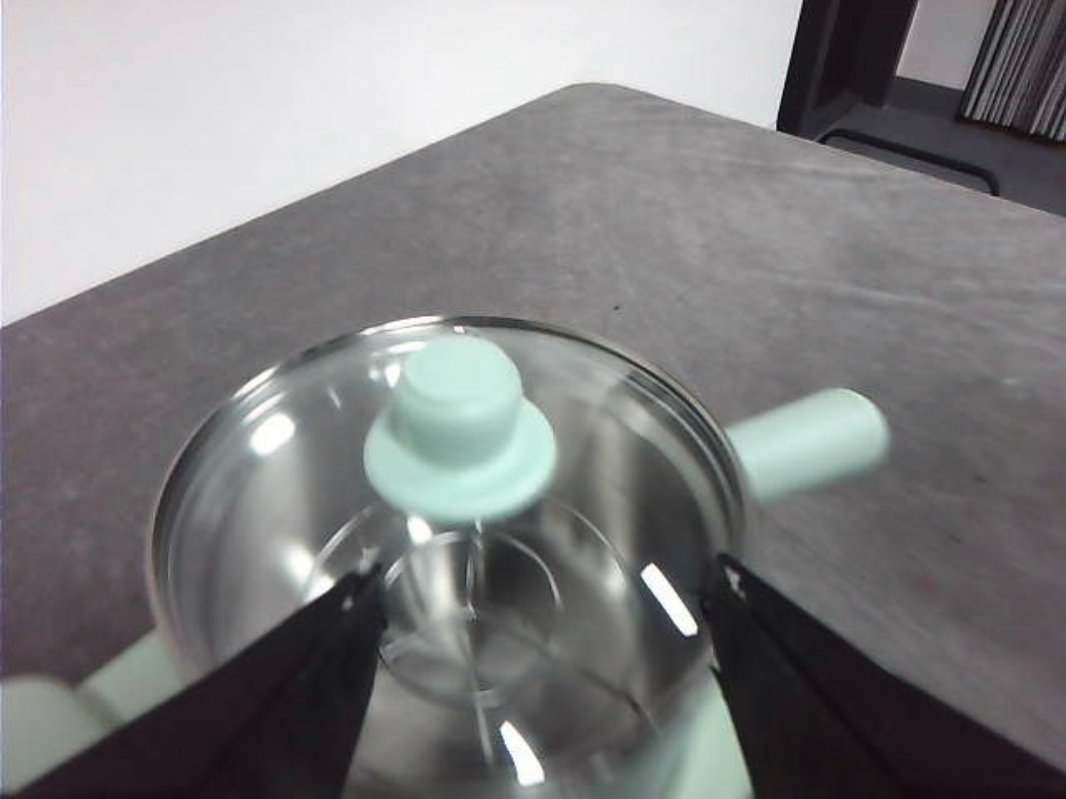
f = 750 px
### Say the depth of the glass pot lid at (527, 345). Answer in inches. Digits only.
10.3

